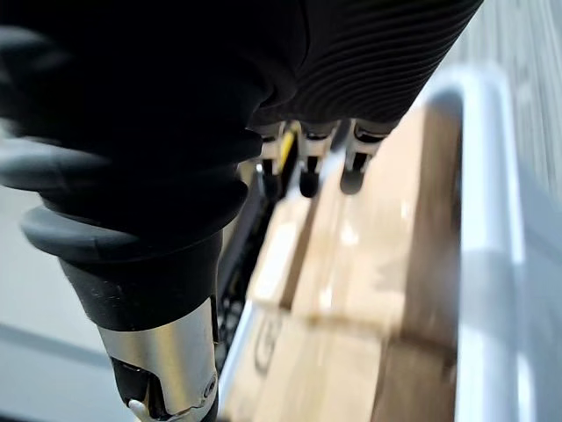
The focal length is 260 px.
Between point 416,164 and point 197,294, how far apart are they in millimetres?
231

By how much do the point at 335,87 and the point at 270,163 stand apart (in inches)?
2.69

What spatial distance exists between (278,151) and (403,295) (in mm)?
146

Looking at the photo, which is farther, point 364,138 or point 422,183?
point 422,183

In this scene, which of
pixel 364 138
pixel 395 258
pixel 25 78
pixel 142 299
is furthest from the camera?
pixel 395 258

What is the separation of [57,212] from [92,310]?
0.024 m

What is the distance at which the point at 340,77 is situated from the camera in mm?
69

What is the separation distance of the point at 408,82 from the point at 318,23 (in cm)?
3.2

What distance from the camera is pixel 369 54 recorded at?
6.1cm

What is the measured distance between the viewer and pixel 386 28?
5.5 centimetres

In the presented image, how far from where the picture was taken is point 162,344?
2.73 inches

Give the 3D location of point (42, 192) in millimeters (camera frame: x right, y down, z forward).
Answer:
(-42, -5, 48)

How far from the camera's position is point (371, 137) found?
0.353 ft

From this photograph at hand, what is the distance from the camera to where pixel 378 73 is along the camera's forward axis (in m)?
0.067

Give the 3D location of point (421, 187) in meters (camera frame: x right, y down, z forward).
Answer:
(0.126, -0.029, 0.226)

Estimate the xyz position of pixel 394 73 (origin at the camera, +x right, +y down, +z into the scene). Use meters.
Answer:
(0.030, -0.037, 0.067)

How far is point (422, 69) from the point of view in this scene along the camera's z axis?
66 mm

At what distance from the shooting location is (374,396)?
0.175 m

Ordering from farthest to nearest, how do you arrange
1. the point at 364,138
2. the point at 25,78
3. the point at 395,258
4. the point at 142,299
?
1. the point at 395,258
2. the point at 364,138
3. the point at 142,299
4. the point at 25,78

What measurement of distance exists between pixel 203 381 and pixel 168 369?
0.016 metres

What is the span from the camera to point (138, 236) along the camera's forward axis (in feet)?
0.170

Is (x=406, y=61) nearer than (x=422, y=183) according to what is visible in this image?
Yes

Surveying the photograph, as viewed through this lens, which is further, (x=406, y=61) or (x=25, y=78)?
(x=406, y=61)
